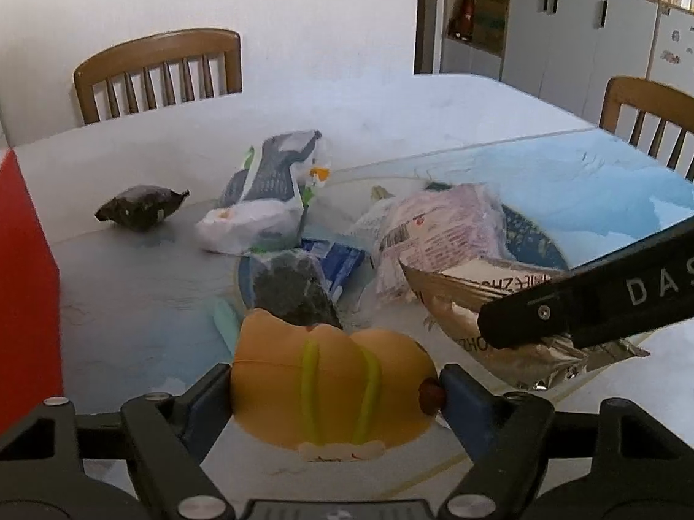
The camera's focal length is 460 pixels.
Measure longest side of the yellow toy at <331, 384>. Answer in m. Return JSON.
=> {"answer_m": 0.059}
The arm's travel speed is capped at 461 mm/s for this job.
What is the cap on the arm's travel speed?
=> The arm's travel speed is capped at 461 mm/s.
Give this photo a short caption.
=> Gripper holding a soft toy over a table
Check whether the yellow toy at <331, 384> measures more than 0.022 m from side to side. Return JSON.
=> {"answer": true}
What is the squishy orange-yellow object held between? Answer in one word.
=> Jaws
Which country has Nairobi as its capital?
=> Kenya
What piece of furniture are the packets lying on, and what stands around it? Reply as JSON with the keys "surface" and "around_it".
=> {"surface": "table", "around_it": "wooden chairs"}
